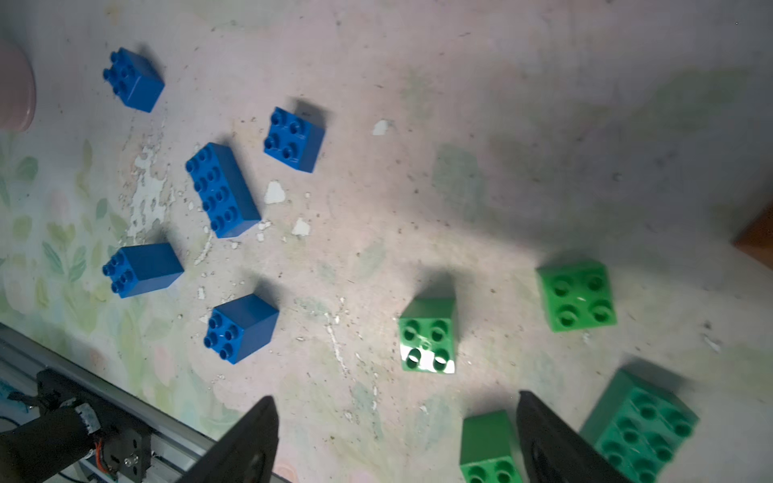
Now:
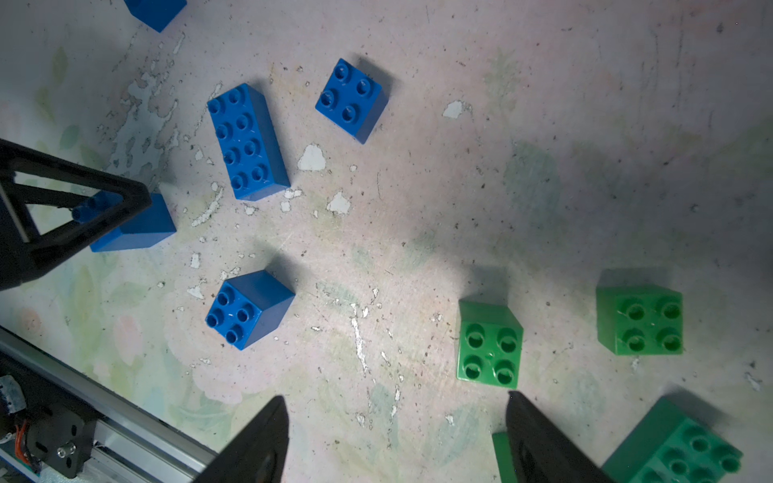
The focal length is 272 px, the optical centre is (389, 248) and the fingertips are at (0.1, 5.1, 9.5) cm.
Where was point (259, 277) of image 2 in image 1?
[248, 300]
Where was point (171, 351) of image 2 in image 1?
[195, 372]
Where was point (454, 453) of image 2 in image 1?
[432, 440]
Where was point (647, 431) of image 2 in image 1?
[607, 404]
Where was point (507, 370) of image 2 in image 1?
[440, 358]
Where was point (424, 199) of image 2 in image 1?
[368, 212]
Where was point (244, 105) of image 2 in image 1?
[211, 160]
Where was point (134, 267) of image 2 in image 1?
[159, 305]
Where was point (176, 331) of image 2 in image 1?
[196, 354]
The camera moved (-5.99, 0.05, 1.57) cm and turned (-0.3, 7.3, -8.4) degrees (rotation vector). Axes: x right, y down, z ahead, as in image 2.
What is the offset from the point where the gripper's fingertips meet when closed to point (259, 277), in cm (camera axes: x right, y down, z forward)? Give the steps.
Same point in image 1: (248, 300)
Lens distortion: small
With the camera's turn undone = (248, 300) rotated by (0.3, -7.3, 8.4) degrees = (194, 277)
Shift in x = 194 − 259 = -65 px
Pixels from centre = 194 − 389 = -195 px
Depth = (focal length × move right − pixels from centre × move ahead) ÷ shift = (272 × (-5.99) − (-195) × 1.57) ÷ (-65) = (-1629.28 − (-306.15)) ÷ (-65) = -1323.13 ÷ (-65) = 20.4 cm
Right of the camera ≈ -9.8 cm
Down from the camera ≈ 2.0 cm
Offset = (right, down, depth) − fingertips = (-9.8, 2.0, 20.4) − (0.1, 5.1, 9.5) = (-9.9, -3.1, 10.9) cm
Would the fingertips close on that exact spot? no
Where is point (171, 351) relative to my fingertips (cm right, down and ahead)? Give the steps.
Same point in image 1: (195, 372)
Lens distortion: small
With the camera's turn undone = (195, 372) rotated by (0.3, -7.3, 8.4) degrees = (119, 349)
Shift in x = 119 − 171 = -52 px
Pixels from centre = 119 − 389 = -270 px
Depth = (focal length × move right − pixels from centre × move ahead) ÷ shift = (272 × (-5.99) − (-270) × 1.57) ÷ (-52) = (-1629.28 − (-423.9)) ÷ (-52) = -1205.38 ÷ (-52) = 23.2 cm
Right of the camera ≈ -18.7 cm
Down from the camera ≈ 8.3 cm
Offset = (right, down, depth) − fingertips = (-18.7, 8.3, 23.2) − (0.1, 5.1, 9.5) = (-18.8, 3.2, 13.7) cm
Would the fingertips close on that exact spot? no
